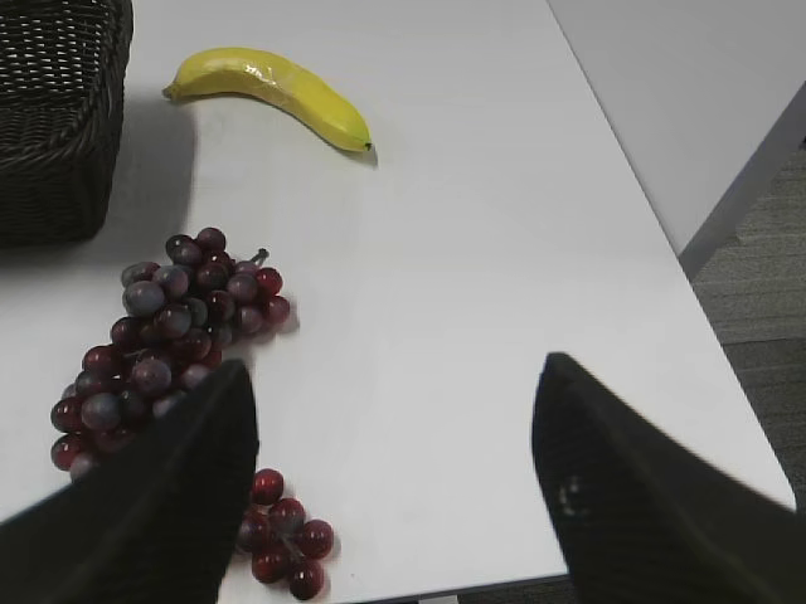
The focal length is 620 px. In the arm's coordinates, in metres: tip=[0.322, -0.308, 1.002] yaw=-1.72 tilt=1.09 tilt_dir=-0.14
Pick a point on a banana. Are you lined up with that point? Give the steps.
Banana: at (275, 92)
Going straight down, the gripper lands: below the picture
Gap right in the picture ≈ -0.099 m
Gap up in the picture ≈ 0.384 m
Picture right, in the arm's axes = (cos(yaw), sin(yaw)) = (cos(-1.72), sin(-1.72)) = (-0.149, -0.989)
Picture up, in the arm's axes = (-sin(yaw), cos(yaw)) = (0.989, -0.149)
Move = gap right × picture right + gap up × picture up = -0.099 × (-0.149, -0.989) + 0.384 × (0.989, -0.149) = (0.395, 0.041) m
Target = tip + move = (0.322, -0.308) + (0.395, 0.041) = (0.717, -0.267) m
Length of the move = √(0.395² + 0.041²) = 0.397 m
Lined up (within 0.02 m)? 0.397 ≥ 0.02, so no
